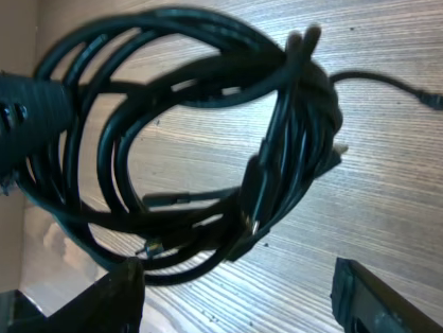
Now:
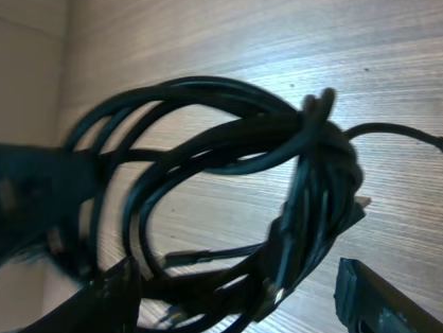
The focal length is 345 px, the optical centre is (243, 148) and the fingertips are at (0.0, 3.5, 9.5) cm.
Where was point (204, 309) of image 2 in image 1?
[181, 242]
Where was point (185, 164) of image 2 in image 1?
[164, 96]
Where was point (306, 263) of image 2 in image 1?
[282, 203]
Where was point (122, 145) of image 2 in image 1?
[100, 75]
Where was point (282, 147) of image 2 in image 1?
[263, 82]
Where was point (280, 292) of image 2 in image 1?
[255, 225]
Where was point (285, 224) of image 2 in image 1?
[264, 158]
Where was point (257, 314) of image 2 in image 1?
[232, 250]
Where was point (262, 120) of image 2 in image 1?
[244, 53]
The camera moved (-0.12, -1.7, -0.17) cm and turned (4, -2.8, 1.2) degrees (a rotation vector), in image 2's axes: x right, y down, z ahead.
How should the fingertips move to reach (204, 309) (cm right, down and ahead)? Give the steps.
Same point in image 1: (181, 242)
Lens distortion: small
Without the rotation = (181, 242) rotated by (-4, 2.8, -1.2) degrees = (199, 269)
Parallax in y = 269 − 309 = -40 px
Pixels from centre = 269 − 148 = 121 px
Depth = (focal length × move down − pixels from centre × move ahead) ÷ parallax = (345 × (-1.7) − 121 × (-0.17)) ÷ (-40) = (-586.5 − (-20.57)) ÷ (-40) = -565.93 ÷ (-40) = 14.1 cm
Right of the camera = (x − centre x) × depth ÷ focal length = (204 − 243) × 14.1 ÷ 345 = -1.6 cm
Down from the camera = (y − centre y) × depth ÷ focal length = (309 − 148) × 14.1 ÷ 345 = 6.6 cm
From the fingertips = (right, down, depth) − fingertips = (-1.6, 6.6, 14.1) − (0.0, 3.5, 9.5) = (-1.6, 3.1, 4.6) cm
Between the fingers? no
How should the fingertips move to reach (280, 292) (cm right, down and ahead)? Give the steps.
Same point in image 1: (255, 225)
Lens distortion: small
Without the rotation = (255, 225) rotated by (-4, 2.8, -1.2) degrees = (274, 251)
Parallax in y = 251 − 292 = -41 px
Pixels from centre = 251 − 148 = 103 px
Depth = (focal length × move down − pixels from centre × move ahead) ÷ parallax = (345 × (-1.7) − 103 × (-0.17)) ÷ (-41) = (-586.5 − (-17.51)) ÷ (-41) = -568.99 ÷ (-41) = 13.9 cm
Right of the camera = (x − centre x) × depth ÷ focal length = (280 − 243) × 13.9 ÷ 345 = 1.5 cm
Down from the camera = (y − centre y) × depth ÷ focal length = (292 − 148) × 13.9 ÷ 345 = 5.8 cm
From the fingertips = (right, down, depth) − fingertips = (1.5, 5.8, 13.9) − (0.0, 3.5, 9.5) = (1.5, 2.3, 4.4) cm
Between the fingers? no
